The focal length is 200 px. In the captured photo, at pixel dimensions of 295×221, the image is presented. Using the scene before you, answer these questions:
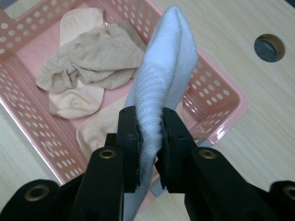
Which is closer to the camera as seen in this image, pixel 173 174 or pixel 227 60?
pixel 173 174

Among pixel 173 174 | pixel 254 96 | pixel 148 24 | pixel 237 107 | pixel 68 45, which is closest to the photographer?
pixel 173 174

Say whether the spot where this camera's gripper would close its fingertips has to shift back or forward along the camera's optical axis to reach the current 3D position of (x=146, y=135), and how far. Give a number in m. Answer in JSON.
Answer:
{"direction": "back", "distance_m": 0.022}

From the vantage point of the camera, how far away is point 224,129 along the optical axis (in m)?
0.221

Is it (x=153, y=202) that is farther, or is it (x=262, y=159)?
(x=262, y=159)

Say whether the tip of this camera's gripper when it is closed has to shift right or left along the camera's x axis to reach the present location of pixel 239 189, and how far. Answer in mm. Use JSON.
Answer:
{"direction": "right", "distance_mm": 27}

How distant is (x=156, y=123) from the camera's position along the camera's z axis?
0.094m

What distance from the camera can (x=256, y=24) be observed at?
0.344 metres

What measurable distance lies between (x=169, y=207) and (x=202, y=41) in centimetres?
25.6

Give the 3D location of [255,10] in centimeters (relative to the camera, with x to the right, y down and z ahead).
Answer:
(17.9, -16.6, 34.9)

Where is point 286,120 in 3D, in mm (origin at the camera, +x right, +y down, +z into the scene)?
(206, 14, 319)

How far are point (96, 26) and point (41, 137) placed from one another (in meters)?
0.192

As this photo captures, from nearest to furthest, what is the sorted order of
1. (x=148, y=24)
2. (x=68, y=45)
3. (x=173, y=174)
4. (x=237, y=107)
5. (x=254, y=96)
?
(x=173, y=174)
(x=237, y=107)
(x=148, y=24)
(x=68, y=45)
(x=254, y=96)

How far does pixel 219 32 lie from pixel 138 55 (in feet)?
0.479

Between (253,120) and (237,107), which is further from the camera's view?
(253,120)

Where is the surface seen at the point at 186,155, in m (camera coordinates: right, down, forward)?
(0.015, 0.017, 0.078)

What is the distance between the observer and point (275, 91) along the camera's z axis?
0.326 metres

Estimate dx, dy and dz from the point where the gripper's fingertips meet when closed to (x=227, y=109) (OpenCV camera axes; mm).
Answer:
(94, -7, 131)

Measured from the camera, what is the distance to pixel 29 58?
0.298m

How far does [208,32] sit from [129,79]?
153 mm

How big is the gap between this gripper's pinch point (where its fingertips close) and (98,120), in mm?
186

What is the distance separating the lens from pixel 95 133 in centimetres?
27.9

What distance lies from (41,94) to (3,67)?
0.067 meters

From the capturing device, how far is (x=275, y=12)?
351 mm

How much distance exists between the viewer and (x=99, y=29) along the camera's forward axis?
30.0 centimetres

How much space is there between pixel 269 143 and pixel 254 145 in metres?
0.023

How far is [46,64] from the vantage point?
0.291 meters
